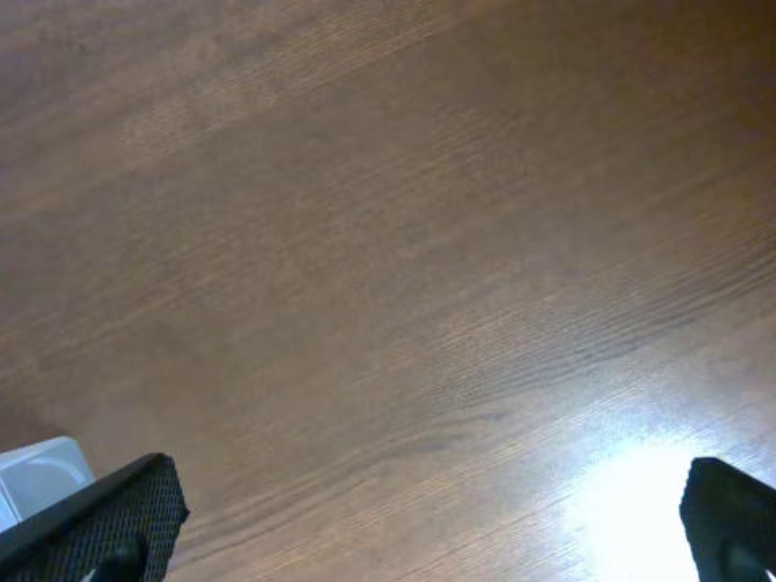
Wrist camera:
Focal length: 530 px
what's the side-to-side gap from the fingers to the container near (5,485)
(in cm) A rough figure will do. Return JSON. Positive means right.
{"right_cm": -23}

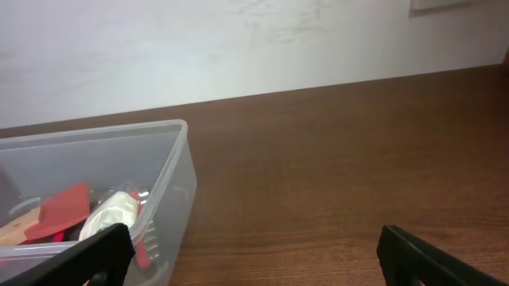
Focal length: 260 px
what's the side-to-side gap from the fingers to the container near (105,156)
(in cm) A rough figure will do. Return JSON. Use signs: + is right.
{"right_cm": -21}

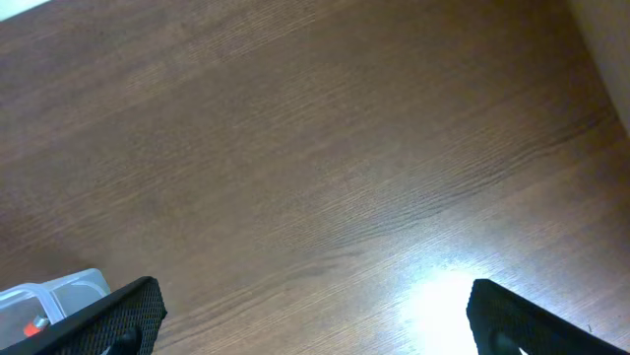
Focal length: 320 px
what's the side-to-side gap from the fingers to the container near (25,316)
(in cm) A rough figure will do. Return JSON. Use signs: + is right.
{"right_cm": -32}

